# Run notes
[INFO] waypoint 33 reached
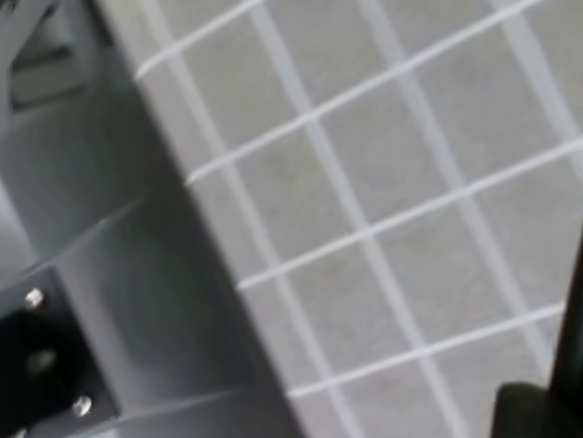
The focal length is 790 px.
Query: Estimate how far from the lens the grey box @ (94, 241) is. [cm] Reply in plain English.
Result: The grey box @ (94, 241) appears at a camera distance of 32.5 centimetres.
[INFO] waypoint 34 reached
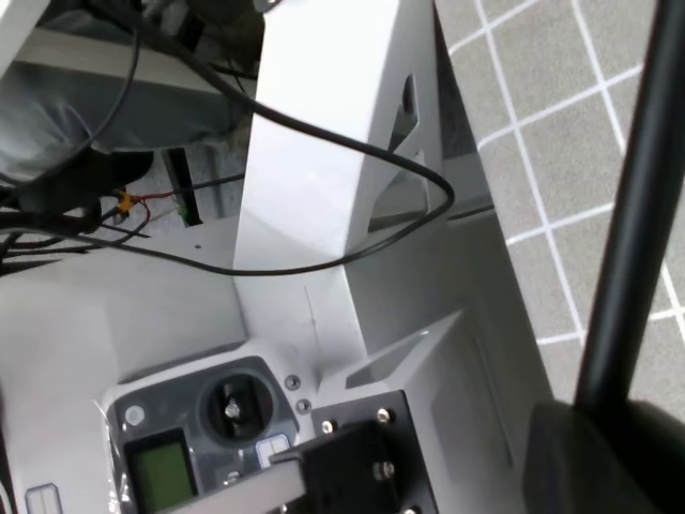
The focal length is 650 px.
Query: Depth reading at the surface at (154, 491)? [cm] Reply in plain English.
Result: Along the camera's viewing axis, the surface at (154, 491) is 33.4 centimetres out.
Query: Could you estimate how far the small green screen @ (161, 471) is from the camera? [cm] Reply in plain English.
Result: From the viewpoint of this photo, the small green screen @ (161, 471) is 33.5 centimetres away.
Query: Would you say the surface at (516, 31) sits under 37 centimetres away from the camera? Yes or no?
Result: yes
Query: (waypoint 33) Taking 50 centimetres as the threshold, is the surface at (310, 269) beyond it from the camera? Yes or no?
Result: no
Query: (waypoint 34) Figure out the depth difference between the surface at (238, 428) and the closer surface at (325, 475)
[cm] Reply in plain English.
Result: The depth offset of the surface at (238, 428) relative to the surface at (325, 475) is 9.1 centimetres.
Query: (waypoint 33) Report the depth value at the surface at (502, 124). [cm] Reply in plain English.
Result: The surface at (502, 124) sits 24.0 centimetres from the camera.
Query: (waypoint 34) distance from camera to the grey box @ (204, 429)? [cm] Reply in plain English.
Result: The grey box @ (204, 429) is at a depth of 33.6 centimetres.
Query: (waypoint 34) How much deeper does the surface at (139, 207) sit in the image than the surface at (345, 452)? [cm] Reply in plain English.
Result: The difference in camera distance, the surface at (139, 207) minus the surface at (345, 452), is 29.3 centimetres.
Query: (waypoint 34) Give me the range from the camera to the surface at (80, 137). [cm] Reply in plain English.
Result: The image puts the surface at (80, 137) at a depth of 56.2 centimetres.
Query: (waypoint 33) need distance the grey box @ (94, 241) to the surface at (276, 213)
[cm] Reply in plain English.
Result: Going straight from the grey box @ (94, 241) to the surface at (276, 213) covers 9.7 centimetres.
